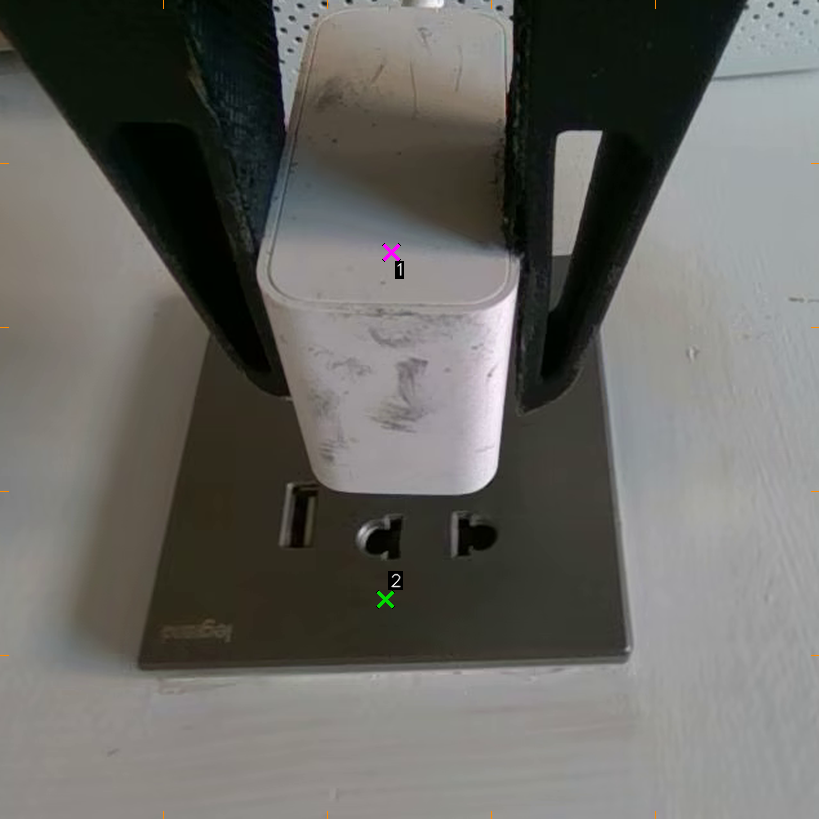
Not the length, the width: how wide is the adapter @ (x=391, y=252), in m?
Probably around 0.028 m.
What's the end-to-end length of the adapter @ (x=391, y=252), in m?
0.069 m, roughly.
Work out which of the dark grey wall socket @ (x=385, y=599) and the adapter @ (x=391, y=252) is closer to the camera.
The adapter is the nearer one.
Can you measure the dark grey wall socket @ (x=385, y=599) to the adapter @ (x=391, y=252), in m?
Straight line: 0.081 m.
